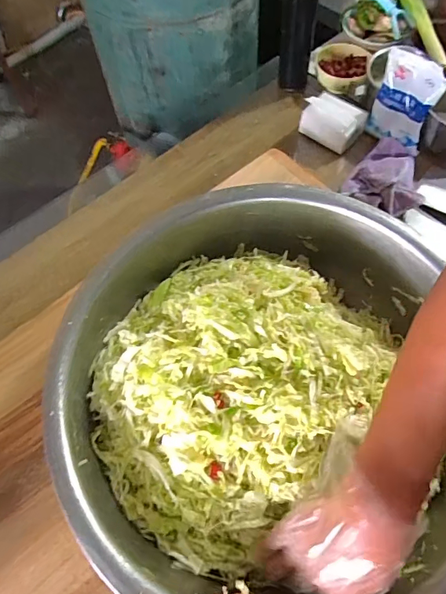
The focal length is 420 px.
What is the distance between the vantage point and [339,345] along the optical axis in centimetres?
47.8

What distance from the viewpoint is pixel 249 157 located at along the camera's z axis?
2.646 ft

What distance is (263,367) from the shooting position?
1.482 feet

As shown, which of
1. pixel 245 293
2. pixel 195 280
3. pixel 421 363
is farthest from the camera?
pixel 195 280

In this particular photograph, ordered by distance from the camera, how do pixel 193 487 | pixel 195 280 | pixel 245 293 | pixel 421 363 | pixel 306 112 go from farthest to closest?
pixel 306 112 → pixel 195 280 → pixel 245 293 → pixel 193 487 → pixel 421 363

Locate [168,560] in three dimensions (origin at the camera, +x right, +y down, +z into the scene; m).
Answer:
(-0.058, 0.277, 0.441)

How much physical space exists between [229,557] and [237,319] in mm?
252

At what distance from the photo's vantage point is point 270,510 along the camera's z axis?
0.448m

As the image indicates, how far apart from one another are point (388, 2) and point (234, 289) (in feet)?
2.338

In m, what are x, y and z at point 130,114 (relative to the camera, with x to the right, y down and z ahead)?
(-0.225, -0.442, 1.017)

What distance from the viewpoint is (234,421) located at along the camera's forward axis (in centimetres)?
43.9

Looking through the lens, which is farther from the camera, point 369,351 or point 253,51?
point 253,51

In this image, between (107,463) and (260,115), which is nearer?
(107,463)

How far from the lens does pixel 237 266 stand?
55.4 cm

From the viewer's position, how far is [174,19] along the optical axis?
781 millimetres

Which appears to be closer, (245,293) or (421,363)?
(421,363)

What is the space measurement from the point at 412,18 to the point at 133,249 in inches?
28.30

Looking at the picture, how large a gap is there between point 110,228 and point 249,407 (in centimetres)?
45.1

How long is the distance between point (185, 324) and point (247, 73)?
705 millimetres

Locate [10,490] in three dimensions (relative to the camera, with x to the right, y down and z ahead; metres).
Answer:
(-0.276, 0.251, 0.543)

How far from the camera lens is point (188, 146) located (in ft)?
2.674

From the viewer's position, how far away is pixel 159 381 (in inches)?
17.75

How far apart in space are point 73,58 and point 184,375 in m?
1.758
